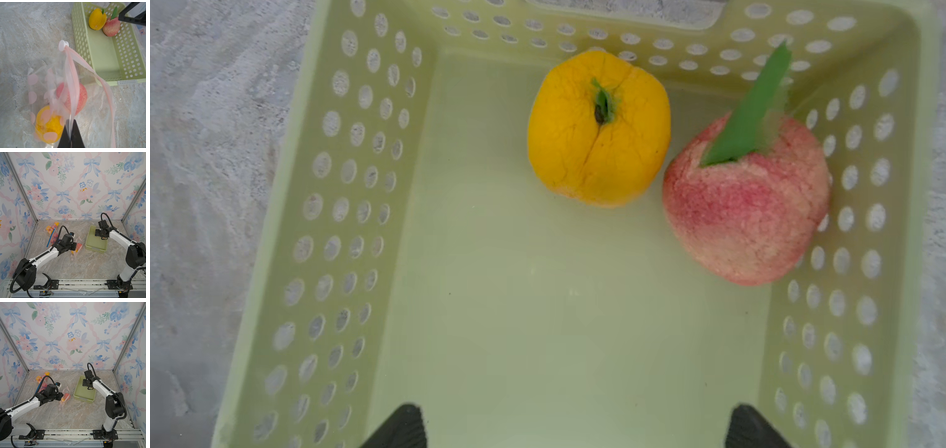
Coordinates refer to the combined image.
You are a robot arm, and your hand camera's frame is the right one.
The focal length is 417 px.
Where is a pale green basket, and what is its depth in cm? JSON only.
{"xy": [313, 180], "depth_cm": 15.8}
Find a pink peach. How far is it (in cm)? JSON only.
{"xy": [745, 205], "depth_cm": 16.0}
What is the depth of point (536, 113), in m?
0.182
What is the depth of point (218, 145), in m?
0.237
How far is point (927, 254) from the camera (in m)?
0.213
